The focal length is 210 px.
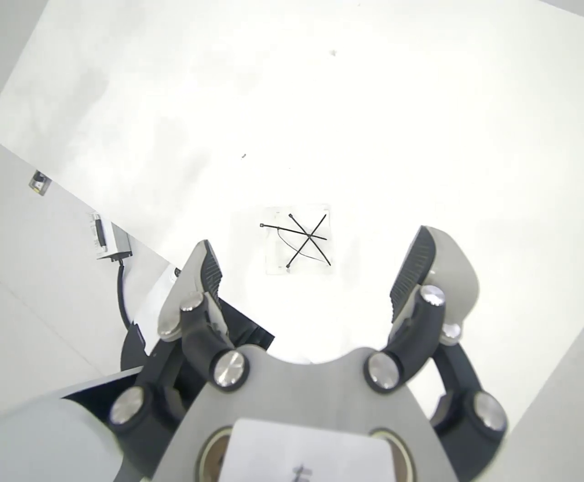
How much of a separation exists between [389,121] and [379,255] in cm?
19.4

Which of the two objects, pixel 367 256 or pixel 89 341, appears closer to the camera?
pixel 367 256

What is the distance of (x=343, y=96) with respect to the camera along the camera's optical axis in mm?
303

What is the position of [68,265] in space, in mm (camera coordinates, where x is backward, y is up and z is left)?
(-1122, -223, 1332)

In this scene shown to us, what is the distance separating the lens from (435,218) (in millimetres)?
283

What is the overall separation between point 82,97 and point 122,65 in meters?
0.092

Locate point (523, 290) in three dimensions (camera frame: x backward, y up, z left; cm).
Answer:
(-26.6, -8.4, -27.9)

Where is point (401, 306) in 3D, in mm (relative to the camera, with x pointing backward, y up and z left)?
(-87, -34, -39)

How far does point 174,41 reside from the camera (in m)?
0.339

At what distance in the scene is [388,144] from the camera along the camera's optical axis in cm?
29.3

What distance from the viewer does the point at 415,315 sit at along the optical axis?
0.237ft

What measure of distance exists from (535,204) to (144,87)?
24.18 inches

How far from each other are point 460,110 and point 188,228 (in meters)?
0.438

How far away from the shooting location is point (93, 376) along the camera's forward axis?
3.544 ft

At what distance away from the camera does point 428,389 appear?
0.911ft

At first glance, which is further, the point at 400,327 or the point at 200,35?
the point at 200,35

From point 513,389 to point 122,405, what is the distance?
413 mm

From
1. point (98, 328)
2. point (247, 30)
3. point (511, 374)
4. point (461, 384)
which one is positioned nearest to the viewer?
point (461, 384)

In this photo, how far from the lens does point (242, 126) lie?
1.057 feet

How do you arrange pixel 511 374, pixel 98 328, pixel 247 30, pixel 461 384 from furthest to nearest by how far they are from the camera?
pixel 98 328
pixel 247 30
pixel 511 374
pixel 461 384

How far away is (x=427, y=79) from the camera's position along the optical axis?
0.942ft

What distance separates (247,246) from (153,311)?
59.8cm

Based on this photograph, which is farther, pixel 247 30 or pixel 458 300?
pixel 247 30
